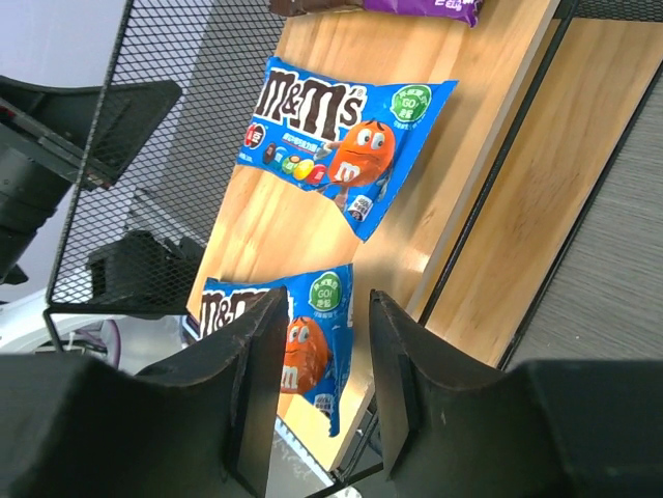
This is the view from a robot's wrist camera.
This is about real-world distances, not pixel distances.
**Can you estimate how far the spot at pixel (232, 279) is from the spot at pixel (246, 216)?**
The estimated distance from the spot at pixel (232, 279) to the spot at pixel (246, 216) is 3.9 centimetres.

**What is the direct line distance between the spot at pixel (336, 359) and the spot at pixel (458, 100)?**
A string stretched from the spot at pixel (336, 359) to the spot at pixel (458, 100) would measure 11.2 centimetres.

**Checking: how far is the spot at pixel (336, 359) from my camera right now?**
The estimated depth of the spot at pixel (336, 359) from the camera is 15.4 centimetres.

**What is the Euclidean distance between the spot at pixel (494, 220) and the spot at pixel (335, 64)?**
Measured in 3D, the distance from the spot at pixel (494, 220) to the spot at pixel (335, 64) is 16.3 centimetres.

